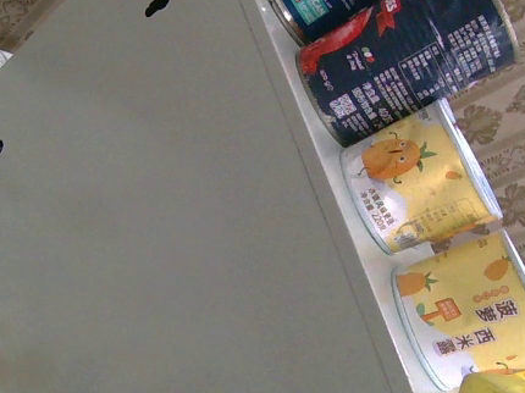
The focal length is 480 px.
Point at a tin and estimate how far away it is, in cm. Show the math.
Pixel: (440, 34)
Edges: (378, 1), (433, 102)
Size in the image = √((433 - 378)² + (102 - 1)²) = 115 px
Real size ≈ 6.6 cm
Distance from the camera = focal length · real size / size in the image = 480 · 6.6 / 115 = 27.5 cm
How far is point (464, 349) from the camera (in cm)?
24.7
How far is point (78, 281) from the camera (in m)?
0.363
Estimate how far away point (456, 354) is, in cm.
24.9
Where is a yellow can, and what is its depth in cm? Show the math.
Pixel: (420, 189)
Edges: (388, 127), (444, 239)
Size in the image = √((444 - 388)² + (239 - 127)²) = 125 px
Real size ≈ 7.3 cm
Distance from the camera = focal length · real size / size in the image = 480 · 7.3 / 125 = 28.0 cm
